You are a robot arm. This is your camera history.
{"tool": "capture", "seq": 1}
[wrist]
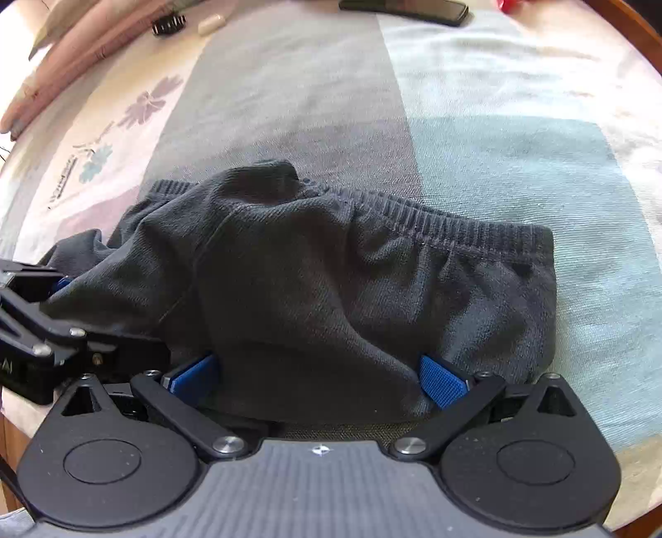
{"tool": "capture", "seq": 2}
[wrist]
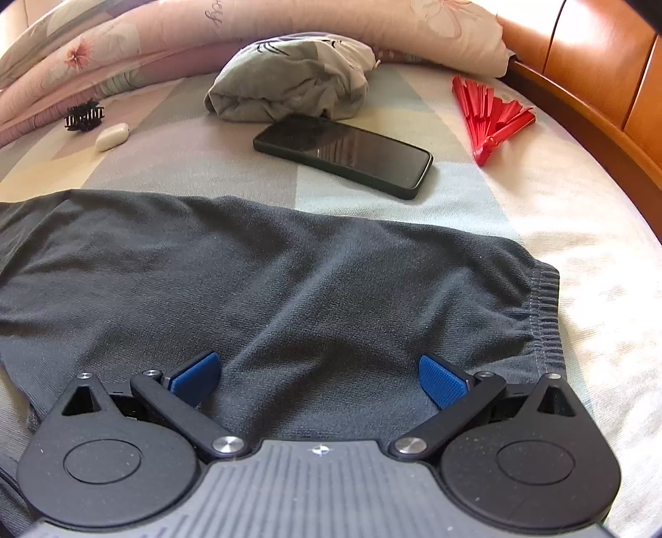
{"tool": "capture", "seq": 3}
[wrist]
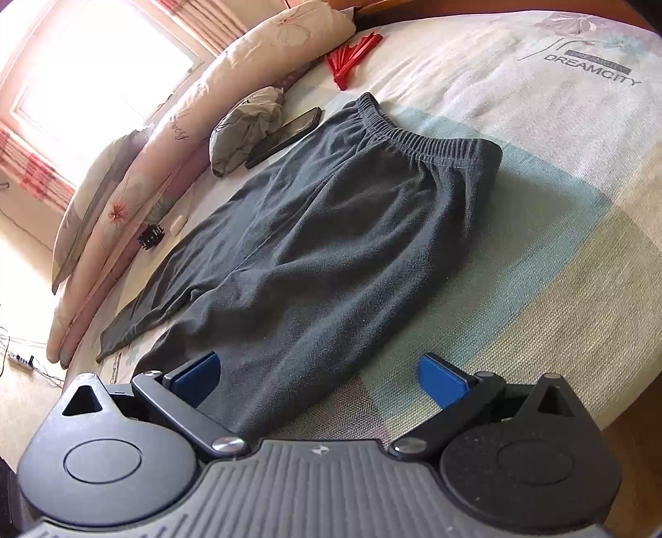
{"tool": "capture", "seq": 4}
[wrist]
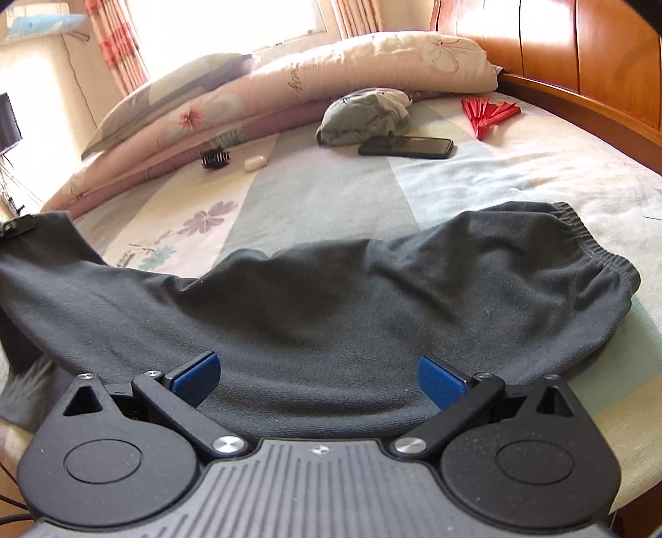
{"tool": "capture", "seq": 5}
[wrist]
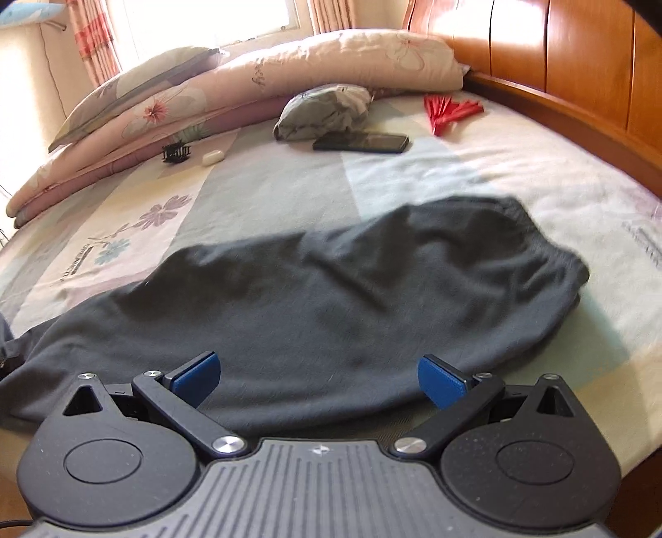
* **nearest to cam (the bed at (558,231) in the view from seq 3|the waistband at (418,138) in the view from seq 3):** The bed.
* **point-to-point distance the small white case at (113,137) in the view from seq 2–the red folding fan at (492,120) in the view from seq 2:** 19 inches.
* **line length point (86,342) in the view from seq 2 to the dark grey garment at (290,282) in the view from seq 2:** 5 inches.
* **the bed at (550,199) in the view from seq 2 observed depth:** 9 inches.
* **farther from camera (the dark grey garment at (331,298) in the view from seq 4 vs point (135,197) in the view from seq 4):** Point (135,197) in the view from seq 4.
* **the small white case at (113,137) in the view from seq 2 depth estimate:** 12 inches.
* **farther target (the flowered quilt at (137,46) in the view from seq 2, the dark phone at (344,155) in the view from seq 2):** The flowered quilt.
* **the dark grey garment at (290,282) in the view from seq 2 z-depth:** 7 inches.
